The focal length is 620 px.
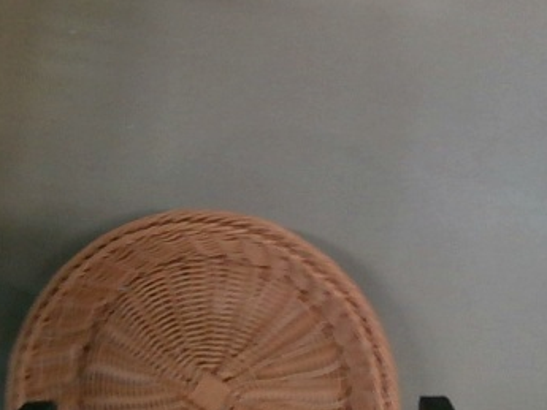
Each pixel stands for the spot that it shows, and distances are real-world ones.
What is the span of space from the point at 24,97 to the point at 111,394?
257 millimetres

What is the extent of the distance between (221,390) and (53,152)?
24.0 centimetres

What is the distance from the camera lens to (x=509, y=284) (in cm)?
48.2

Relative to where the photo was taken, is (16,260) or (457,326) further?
(16,260)

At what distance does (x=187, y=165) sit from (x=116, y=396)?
196mm

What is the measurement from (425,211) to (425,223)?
1.0 centimetres

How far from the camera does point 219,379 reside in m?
0.495

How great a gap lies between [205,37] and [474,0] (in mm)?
223

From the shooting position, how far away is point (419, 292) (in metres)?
0.492

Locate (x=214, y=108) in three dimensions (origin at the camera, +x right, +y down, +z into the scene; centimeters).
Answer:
(-4.7, -8.0, 51.2)

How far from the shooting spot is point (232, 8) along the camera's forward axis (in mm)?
510

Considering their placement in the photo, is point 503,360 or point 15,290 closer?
point 503,360

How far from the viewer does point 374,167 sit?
495 millimetres

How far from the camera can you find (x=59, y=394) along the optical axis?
0.500 meters

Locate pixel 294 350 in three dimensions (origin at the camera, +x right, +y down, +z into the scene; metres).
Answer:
(0.017, 0.115, 0.488)

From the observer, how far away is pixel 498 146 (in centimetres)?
48.3

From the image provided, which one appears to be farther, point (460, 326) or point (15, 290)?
point (15, 290)

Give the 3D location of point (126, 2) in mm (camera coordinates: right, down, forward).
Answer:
(-122, -169, 521)

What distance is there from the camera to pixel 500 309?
48.4 cm

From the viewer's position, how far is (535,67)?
18.85 inches

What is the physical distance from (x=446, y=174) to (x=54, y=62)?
1.109ft
